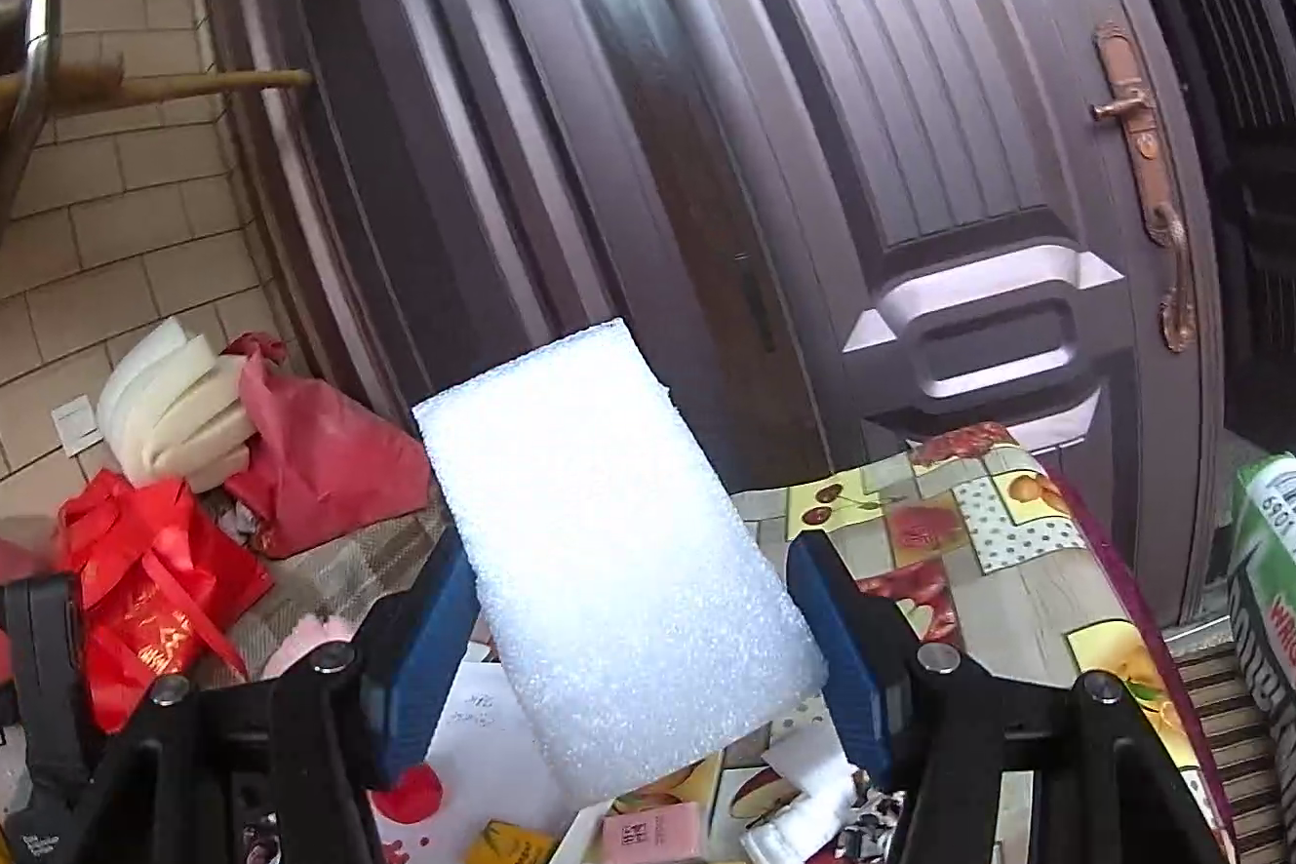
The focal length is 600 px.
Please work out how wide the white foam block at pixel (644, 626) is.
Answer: 4.8 cm
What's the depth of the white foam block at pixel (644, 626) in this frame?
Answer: 9.3 cm
